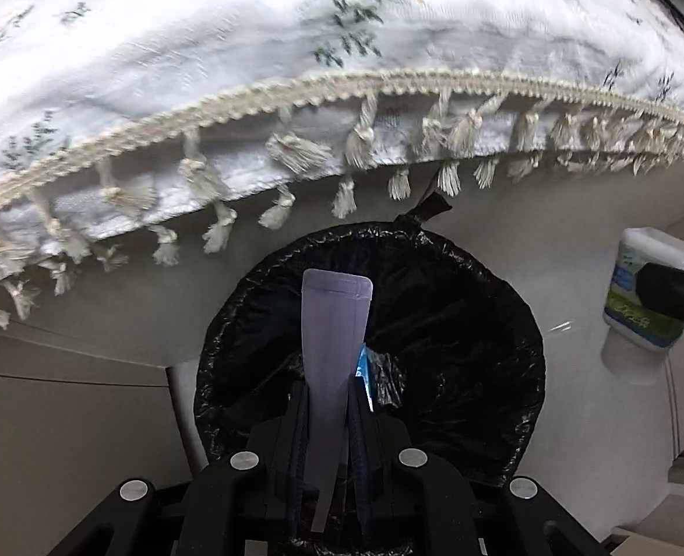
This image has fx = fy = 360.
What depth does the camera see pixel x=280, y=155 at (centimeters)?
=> Depth: 12.8 centimeters.
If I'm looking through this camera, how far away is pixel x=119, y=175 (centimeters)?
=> Maybe 10.4 centimeters.
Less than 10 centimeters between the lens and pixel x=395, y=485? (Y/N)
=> Y
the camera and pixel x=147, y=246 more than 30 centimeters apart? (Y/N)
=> N
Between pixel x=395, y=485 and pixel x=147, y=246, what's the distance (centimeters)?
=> roughly 15.5 centimeters
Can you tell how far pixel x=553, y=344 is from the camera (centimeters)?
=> 96.0 centimeters or so.
